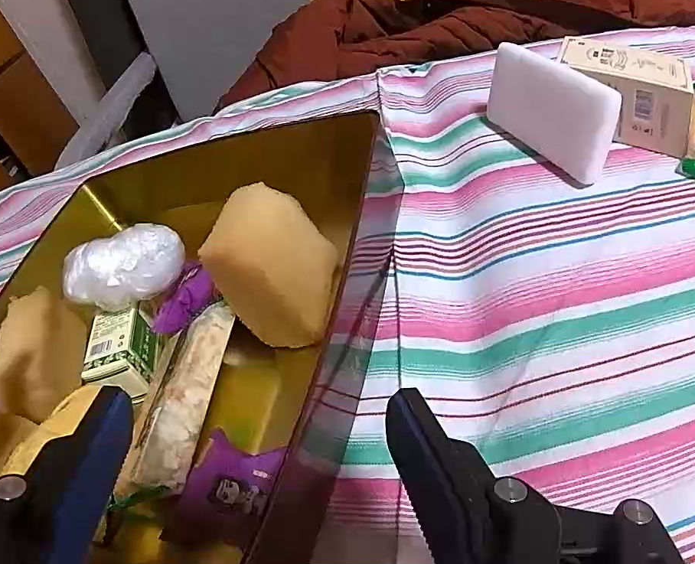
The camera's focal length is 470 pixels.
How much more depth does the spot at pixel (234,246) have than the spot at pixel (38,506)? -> Around 133 millimetres deeper.
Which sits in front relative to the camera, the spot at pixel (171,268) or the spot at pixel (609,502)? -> The spot at pixel (609,502) is in front.
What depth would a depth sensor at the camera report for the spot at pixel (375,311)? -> The depth is 225 millimetres.
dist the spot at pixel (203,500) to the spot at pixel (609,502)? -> Around 151 millimetres, point to point.
